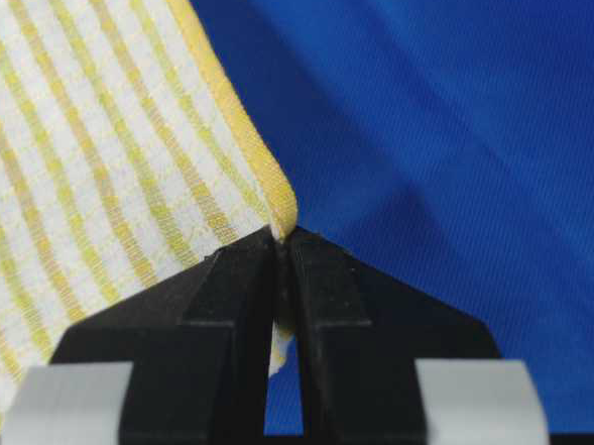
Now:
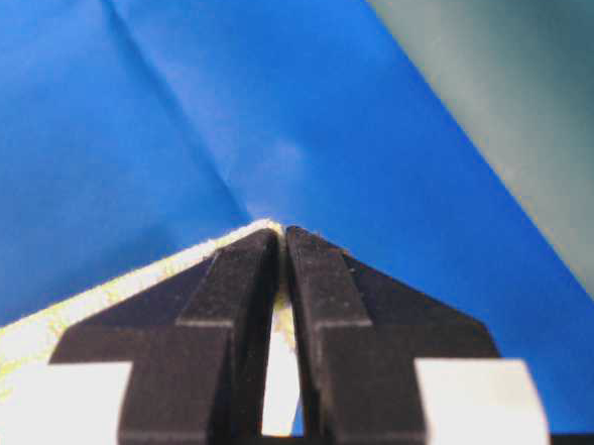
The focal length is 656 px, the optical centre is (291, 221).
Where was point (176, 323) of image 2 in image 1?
on the gripper
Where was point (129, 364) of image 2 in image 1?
on the gripper
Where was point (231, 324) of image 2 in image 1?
on the gripper
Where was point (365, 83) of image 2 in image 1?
out of view
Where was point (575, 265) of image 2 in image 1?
out of view
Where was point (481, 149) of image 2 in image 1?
out of view
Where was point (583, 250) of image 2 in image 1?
out of view
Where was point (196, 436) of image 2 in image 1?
on the gripper
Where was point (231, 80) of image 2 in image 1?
out of view
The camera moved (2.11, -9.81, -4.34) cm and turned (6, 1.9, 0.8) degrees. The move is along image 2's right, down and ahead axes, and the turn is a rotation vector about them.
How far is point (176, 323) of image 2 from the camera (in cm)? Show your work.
Match in image 1: it moves with the camera, so can't triangulate
Depth ≈ 8.8 cm
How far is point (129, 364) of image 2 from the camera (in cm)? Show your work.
Match in image 1: it moves with the camera, so can't triangulate
Depth ≈ 7.9 cm
